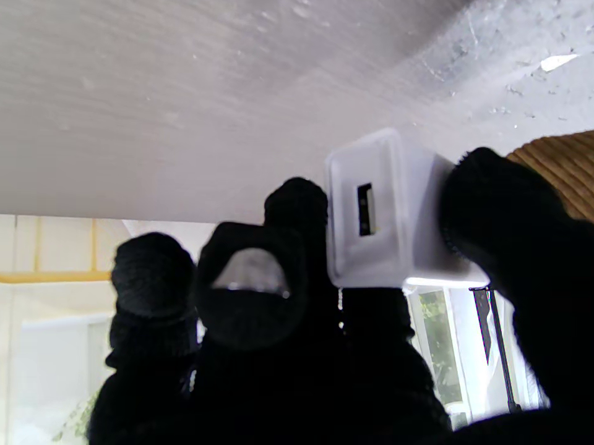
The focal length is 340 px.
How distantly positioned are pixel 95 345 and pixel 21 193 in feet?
0.581

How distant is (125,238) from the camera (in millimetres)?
404

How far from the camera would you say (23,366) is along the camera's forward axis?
11.89 inches

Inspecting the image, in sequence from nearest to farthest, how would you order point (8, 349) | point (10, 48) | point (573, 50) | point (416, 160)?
point (416, 160) < point (10, 48) < point (573, 50) < point (8, 349)

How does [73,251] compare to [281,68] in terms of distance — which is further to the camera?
[73,251]

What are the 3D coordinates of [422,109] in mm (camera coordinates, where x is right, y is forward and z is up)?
(74, 204, 67)

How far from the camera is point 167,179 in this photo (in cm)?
26.9

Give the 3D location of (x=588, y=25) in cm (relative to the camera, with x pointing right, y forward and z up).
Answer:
(12.3, 14.5, 8.3)

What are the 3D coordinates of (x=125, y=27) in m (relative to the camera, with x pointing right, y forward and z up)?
(-0.060, 0.114, 0.068)

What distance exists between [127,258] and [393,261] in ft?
0.199

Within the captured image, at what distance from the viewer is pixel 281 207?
9.1 centimetres

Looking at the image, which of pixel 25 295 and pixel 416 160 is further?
pixel 25 295

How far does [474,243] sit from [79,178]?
266 millimetres

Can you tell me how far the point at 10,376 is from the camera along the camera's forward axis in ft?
0.965

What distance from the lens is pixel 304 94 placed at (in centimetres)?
17.2

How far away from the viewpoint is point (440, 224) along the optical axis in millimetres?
86

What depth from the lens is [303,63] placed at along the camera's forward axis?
0.147 m

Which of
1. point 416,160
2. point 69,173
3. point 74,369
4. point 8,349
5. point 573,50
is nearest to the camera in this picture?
point 416,160

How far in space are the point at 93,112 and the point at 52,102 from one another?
0.017 metres

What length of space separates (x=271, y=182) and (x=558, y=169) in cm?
21.0

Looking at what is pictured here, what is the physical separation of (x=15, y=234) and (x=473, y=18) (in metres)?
0.418

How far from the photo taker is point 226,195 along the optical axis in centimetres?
33.2

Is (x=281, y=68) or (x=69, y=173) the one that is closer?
(x=281, y=68)
